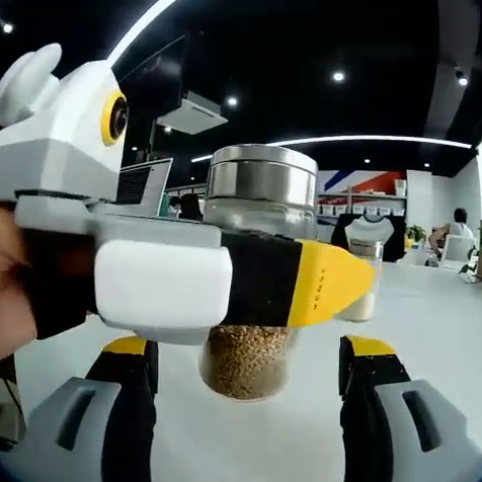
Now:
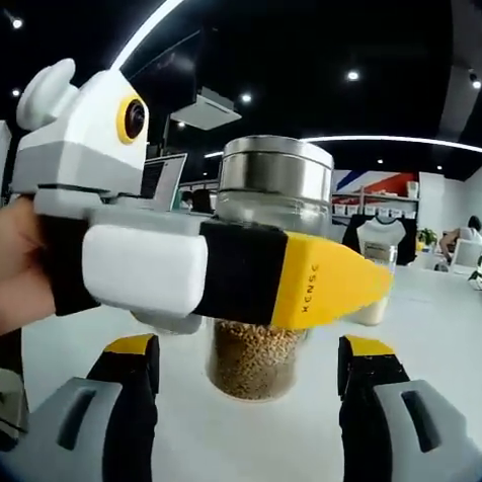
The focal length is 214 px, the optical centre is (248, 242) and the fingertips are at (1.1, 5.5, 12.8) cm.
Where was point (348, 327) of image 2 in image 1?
[339, 324]
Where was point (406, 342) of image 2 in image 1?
[399, 339]
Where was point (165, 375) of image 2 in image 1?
[164, 376]
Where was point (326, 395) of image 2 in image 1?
[320, 393]
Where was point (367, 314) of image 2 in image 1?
[356, 311]
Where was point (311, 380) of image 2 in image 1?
[304, 378]
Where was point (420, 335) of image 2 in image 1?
[412, 330]
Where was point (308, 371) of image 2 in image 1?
[300, 369]
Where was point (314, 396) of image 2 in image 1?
[308, 394]
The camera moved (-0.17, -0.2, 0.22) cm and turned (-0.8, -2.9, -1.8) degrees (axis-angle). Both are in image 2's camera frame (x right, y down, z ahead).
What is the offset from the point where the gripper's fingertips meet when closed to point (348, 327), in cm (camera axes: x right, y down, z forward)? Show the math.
In image 1: (339, 324)
Lens distortion: too large to triangulate
Depth ≈ 26.5 cm
Right of the camera ≈ 14.4 cm
Down from the camera ≈ 12.2 cm
Offset = (right, down, depth) − fingertips = (14.4, 12.2, 26.5) − (1.1, 5.5, 12.8) = (13.3, 6.7, 13.7) cm
Between the fingers? no
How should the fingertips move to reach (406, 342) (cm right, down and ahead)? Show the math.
In image 1: (399, 339)
Lens distortion: too large to triangulate
Depth ≈ 20.3 cm
Right of the camera ≈ 21.1 cm
Down from the camera ≈ 13.4 cm
Offset = (right, down, depth) − fingertips = (21.1, 13.4, 20.3) − (1.1, 5.5, 12.8) = (20.0, 7.9, 7.5) cm
Between the fingers? no
